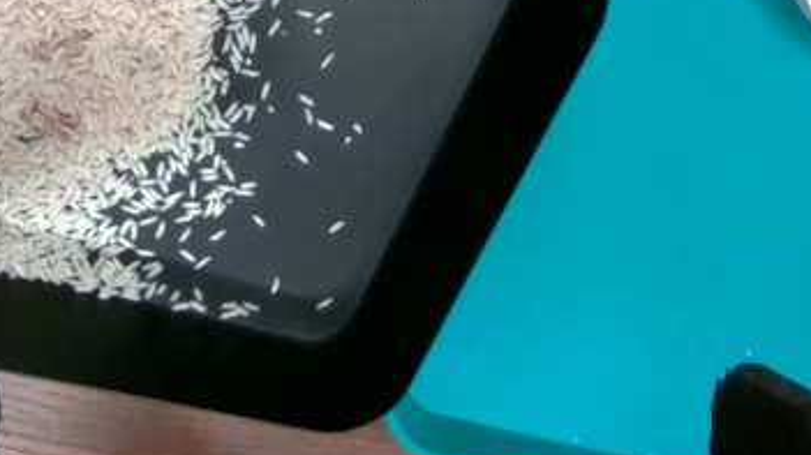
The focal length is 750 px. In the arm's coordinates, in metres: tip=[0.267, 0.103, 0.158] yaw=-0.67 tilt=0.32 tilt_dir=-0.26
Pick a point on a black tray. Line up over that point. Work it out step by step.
Black tray: at (403, 10)
Where the gripper would land: (207, 70)
Offset right in the image ≈ 0.068 m
Offset up in the image ≈ 0.017 m
Image right, in the arm's axes = (cos(yaw), sin(yaw)) = (cos(-0.67), sin(-0.67)) = (0.784, -0.621)
Image up, in the arm's axes = (-sin(yaw), cos(yaw)) = (0.621, 0.784)
Move = offset right × image right + offset up × image up = 0.068 × (0.784, -0.621) + 0.017 × (0.621, 0.784) = (0.064, -0.029) m
Goal = tip + move = (0.267, 0.103) + (0.064, -0.029) = (0.331, 0.074) m
Length of the move = √(0.064² + (-0.029)²) = 0.070 m
Already lined up (within 0.02 m)? 0.070 ≥ 0.02, so no
